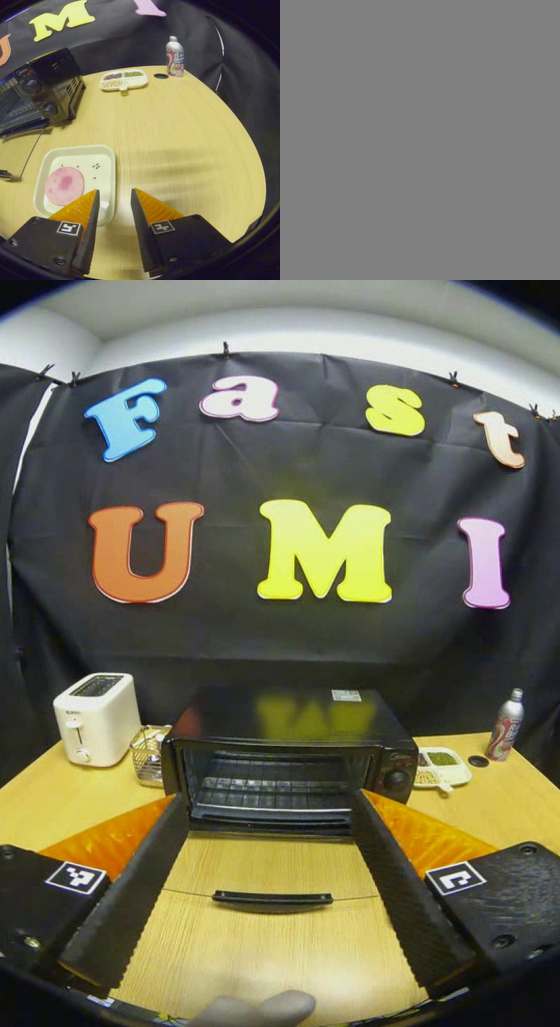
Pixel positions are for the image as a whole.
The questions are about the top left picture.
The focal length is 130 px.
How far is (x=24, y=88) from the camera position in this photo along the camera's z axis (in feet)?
0.471

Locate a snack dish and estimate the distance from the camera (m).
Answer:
(123, 79), 0.366 m

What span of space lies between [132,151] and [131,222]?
0.441 feet

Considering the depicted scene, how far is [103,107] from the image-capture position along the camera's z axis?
0.975 ft

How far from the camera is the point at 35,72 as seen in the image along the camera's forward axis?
13.7cm

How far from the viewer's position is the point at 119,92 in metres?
0.342

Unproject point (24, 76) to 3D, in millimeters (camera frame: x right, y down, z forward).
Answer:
(-207, -146, 127)

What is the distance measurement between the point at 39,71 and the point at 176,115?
0.310 metres

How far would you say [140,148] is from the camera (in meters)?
0.221

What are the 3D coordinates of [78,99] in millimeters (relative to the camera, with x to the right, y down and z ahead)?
(-184, -146, 337)

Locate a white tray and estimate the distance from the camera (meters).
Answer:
(99, 164), 0.200 meters

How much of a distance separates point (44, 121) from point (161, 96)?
12.60 inches

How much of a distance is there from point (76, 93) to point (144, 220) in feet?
1.202

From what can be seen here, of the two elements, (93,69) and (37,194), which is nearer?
(37,194)

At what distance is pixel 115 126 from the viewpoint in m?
0.255

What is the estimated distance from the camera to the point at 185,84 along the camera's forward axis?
14.69 inches

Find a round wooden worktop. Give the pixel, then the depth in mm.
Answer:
(173, 128), 248 mm

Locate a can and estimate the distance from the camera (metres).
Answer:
[175, 56], 0.332 metres

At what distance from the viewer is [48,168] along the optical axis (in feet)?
0.614

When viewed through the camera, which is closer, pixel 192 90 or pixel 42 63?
pixel 42 63

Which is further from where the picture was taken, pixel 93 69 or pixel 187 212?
pixel 93 69
